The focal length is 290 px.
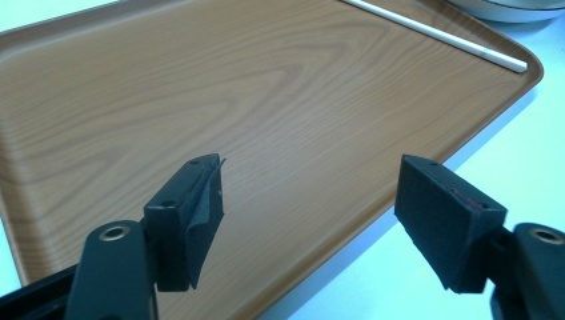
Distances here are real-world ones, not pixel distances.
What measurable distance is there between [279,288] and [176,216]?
93 mm

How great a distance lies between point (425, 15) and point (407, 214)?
0.274 meters

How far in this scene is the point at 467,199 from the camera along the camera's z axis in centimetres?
7.2

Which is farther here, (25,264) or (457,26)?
(457,26)

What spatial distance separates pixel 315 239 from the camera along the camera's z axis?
158 millimetres

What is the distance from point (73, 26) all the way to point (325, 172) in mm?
235

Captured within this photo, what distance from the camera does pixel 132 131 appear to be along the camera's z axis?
186mm

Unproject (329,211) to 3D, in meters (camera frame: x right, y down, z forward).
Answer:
(0.027, 0.029, 0.167)

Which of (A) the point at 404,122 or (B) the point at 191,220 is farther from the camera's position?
(A) the point at 404,122

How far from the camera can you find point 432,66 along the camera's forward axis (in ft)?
0.810

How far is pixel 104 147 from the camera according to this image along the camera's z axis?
0.585 feet

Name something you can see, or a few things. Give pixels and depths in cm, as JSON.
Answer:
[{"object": "brown wooden tray", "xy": [200, 87], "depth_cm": 21.2}, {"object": "white chopstick", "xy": [433, 30], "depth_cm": 26.8}]

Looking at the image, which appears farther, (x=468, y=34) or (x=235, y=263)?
(x=468, y=34)

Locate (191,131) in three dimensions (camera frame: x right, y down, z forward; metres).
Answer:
(-0.060, -0.019, 0.190)

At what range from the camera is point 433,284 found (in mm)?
153

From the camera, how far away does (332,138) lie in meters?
0.196

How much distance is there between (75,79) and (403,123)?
23.9 cm

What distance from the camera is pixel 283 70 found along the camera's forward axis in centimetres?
22.9
